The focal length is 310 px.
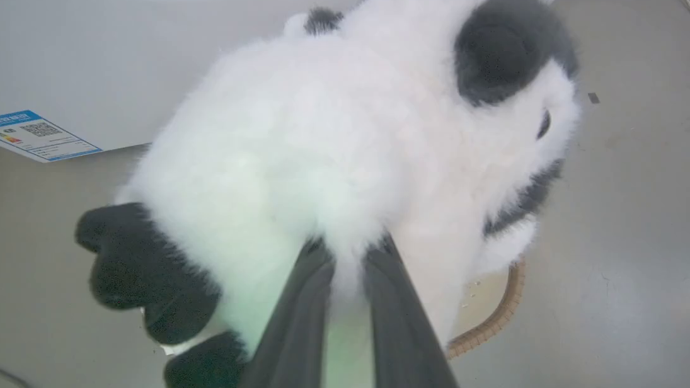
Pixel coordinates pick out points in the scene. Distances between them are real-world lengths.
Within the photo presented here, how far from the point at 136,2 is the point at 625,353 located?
0.644 metres

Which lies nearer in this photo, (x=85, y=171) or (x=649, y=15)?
(x=85, y=171)

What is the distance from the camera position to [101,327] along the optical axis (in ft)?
1.217

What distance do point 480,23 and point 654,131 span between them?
1.970 ft

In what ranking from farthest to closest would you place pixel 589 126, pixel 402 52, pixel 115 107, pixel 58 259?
pixel 589 126, pixel 58 259, pixel 115 107, pixel 402 52

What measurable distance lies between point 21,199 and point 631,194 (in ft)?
2.845

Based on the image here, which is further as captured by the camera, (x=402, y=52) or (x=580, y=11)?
(x=580, y=11)

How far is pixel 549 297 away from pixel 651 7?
2.045 feet

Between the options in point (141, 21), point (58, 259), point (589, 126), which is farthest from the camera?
point (589, 126)

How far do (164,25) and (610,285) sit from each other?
1.947ft

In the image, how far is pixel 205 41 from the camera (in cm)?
25.7

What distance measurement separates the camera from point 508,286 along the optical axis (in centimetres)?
25.9

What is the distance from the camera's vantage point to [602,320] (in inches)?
15.53

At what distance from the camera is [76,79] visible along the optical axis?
0.264 m

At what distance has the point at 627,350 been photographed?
38.3 centimetres

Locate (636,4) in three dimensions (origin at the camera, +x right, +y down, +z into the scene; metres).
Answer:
(0.570, -0.371, 0.546)

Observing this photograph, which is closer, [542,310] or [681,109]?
[542,310]

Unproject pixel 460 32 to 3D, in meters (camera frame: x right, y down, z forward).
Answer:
(0.041, -0.057, 0.106)

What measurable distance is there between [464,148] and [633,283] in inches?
19.49

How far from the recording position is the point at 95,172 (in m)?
0.416

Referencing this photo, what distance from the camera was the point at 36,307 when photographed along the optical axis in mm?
372

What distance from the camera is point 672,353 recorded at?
381 mm

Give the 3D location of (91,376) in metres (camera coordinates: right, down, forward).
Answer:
(-0.294, 0.213, 0.356)
